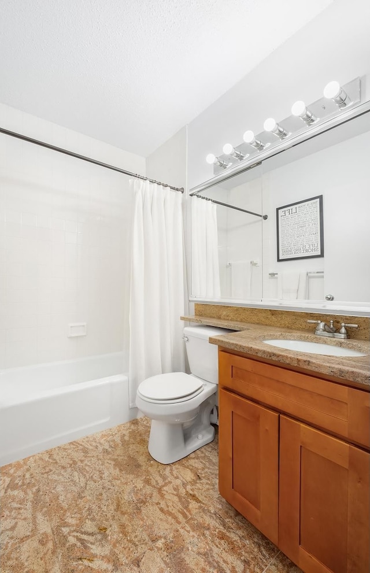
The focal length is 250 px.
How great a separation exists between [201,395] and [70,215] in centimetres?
195

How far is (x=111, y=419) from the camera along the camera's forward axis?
1.87 m

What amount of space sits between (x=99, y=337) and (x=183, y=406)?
1.37m

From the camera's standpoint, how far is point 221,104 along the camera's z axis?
1.92 m

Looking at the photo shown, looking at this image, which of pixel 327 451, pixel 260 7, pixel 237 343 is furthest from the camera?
pixel 260 7

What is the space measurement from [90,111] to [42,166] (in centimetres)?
63

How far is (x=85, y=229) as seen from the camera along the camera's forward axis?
2404 mm

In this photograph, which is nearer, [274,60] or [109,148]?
[274,60]

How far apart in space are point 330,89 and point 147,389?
186 centimetres

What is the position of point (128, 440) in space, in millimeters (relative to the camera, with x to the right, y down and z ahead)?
(-393, 1065, 1706)

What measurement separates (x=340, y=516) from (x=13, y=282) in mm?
2388

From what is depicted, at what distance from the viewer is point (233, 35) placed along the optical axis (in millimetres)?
1471

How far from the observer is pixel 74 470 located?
1.42 meters

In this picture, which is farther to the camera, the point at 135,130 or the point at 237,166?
the point at 135,130

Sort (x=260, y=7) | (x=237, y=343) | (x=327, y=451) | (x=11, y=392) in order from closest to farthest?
(x=327, y=451) < (x=237, y=343) < (x=260, y=7) < (x=11, y=392)

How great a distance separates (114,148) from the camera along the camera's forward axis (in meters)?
2.59

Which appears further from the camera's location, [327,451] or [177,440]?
[177,440]

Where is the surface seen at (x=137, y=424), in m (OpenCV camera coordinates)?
(-0.37, 1.07, 1.92)

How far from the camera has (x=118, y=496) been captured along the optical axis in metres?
1.24

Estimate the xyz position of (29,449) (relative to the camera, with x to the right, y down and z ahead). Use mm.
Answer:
(-968, 1017, 1542)

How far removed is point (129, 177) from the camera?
8.79 ft

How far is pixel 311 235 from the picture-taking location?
134cm

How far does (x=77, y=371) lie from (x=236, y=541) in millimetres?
1763
